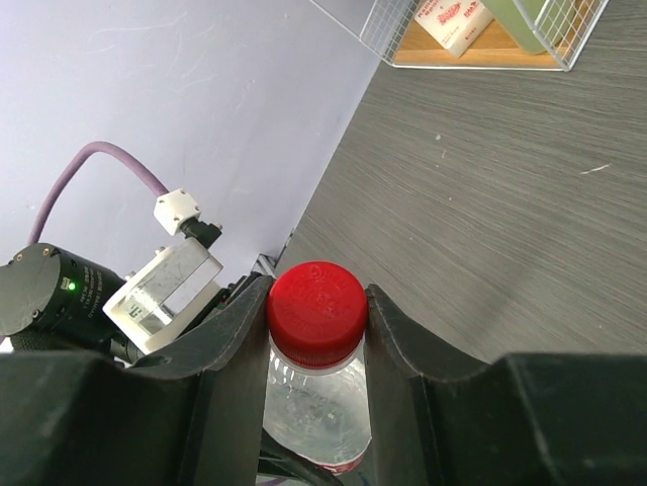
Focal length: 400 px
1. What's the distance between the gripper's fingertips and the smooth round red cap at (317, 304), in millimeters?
29
